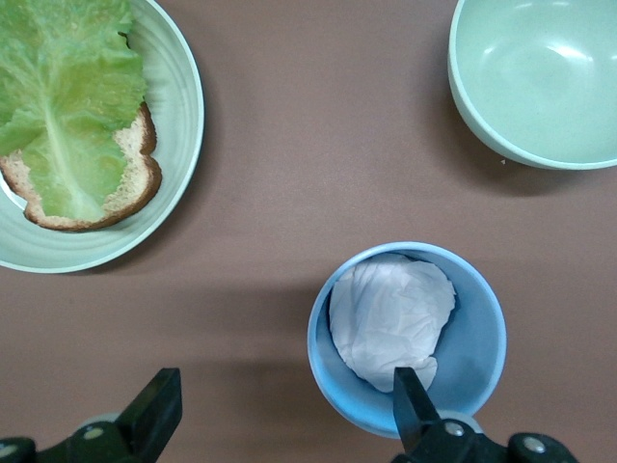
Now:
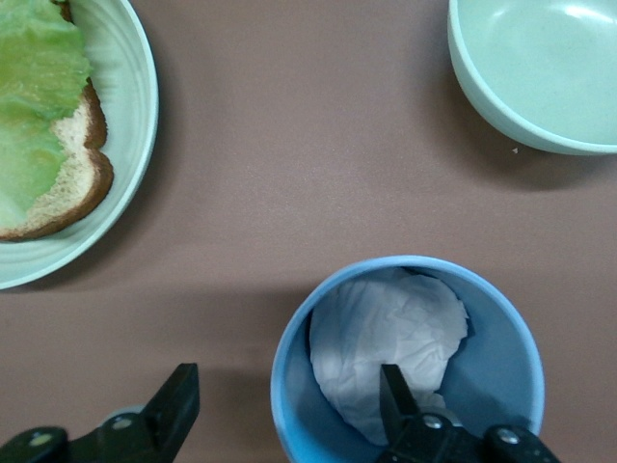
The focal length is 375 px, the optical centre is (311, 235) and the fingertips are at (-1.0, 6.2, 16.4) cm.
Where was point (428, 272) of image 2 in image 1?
[425, 258]
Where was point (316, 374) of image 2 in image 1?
[335, 340]
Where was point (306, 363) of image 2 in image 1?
[327, 333]
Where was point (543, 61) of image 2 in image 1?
[528, 86]
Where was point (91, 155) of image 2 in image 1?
[145, 160]
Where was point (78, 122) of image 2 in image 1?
[135, 132]
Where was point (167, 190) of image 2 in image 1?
[207, 190]
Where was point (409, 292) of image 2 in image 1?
[410, 275]
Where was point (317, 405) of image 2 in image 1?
[336, 364]
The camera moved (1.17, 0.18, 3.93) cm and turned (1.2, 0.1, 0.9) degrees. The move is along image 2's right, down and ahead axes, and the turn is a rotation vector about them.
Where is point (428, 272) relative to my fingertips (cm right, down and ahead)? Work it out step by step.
In image 1: (425, 258)
Lens distortion: small
Without the rotation = (425, 258) rotated by (-1.2, -0.1, -0.9) degrees = (425, 264)
Disparity in y = 264 - 272 = -8 px, too small to triangulate
Depth ≈ 15.6 cm
Right of the camera = (x - centre x) · depth / focal length = (428 - 311) · 15.6 / 375 = 4.9 cm
Down from the camera = (y - centre y) · depth / focal length = (272 - 235) · 15.6 / 375 = 1.5 cm
From the fingertips = (right, down, depth) - fingertips = (4.9, 1.5, 15.6) - (-1.0, 6.2, 16.4) = (5.9, -4.7, -0.8) cm
Would the fingertips close on that exact spot? no
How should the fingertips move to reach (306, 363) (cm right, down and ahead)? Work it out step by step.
In image 1: (327, 333)
Lens distortion: small
Without the rotation = (327, 333) rotated by (-1.2, -0.1, -0.9) degrees = (328, 341)
Disparity in x = 328 - 306 = 22 px
Pixels from centre = 328 - 311 = 17 px
Depth = (focal length · move right - pixels from centre · move ahead) / disparity = (375 · 1.17 - 17 · 3.93) / 22 = (438.75 - 66.81) / 22 = 371.94 / 22 = 16.9 cm
Right of the camera = (x - centre x) · depth / focal length = (306 - 311) · 16.9 / 375 = -0.2 cm
Down from the camera = (y - centre y) · depth / focal length = (363 - 235) · 16.9 / 375 = 5.8 cm
From the fingertips = (right, down, depth) - fingertips = (-0.2, 5.8, 16.9) - (-1.0, 6.2, 16.4) = (0.8, -0.4, 0.5) cm
Would the fingertips close on that exact spot? maybe
